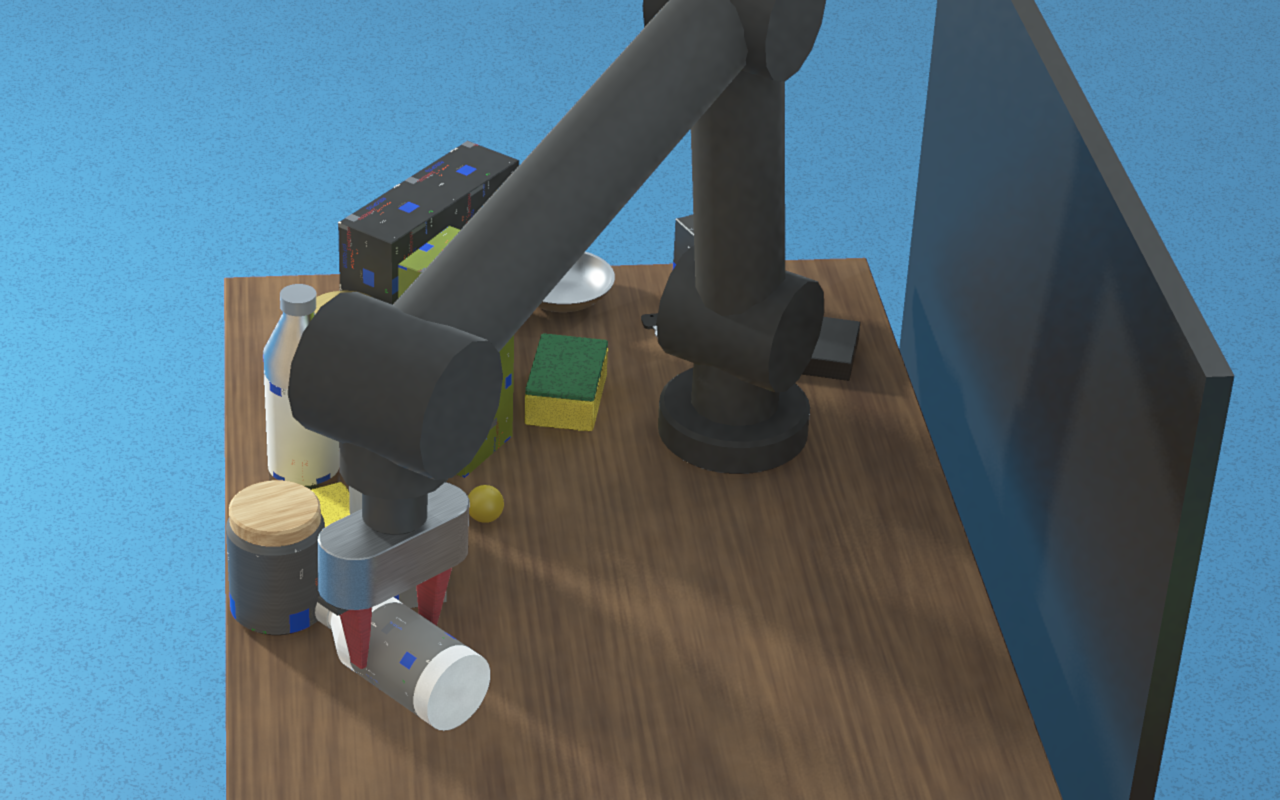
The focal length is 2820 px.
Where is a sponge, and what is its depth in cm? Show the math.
Location: (566, 382)
Edge pixels: (528, 378), (603, 386)
Span in pixels = sqrt((603 - 528)^2 + (386 - 378)^2) = 75 px
Actual span ≈ 6.7 cm
Distance from the camera = focal length * actual span / span in pixels = 2820 * 6.7 / 75 = 251.9 cm
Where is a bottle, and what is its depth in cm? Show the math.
Location: (417, 664)
Edge pixels: (376, 686), (423, 618)
Span in pixels = sqrt((423 - 376)^2 + (686 - 618)^2) = 83 px
Actual span ≈ 6.0 cm
Distance from the camera = focal length * actual span / span in pixels = 2820 * 6.0 / 83 = 203.9 cm
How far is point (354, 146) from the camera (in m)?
4.407
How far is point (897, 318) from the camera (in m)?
4.052
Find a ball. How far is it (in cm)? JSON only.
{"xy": [485, 503], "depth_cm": 238.1}
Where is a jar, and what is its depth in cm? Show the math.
Location: (274, 557)
Edge pixels: (275, 481), (275, 634)
Span in pixels = 634 - 481 = 153 px
Actual span ≈ 12.2 cm
Distance from the camera = focal length * actual span / span in pixels = 2820 * 12.2 / 153 = 224.9 cm
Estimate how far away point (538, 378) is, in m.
2.517
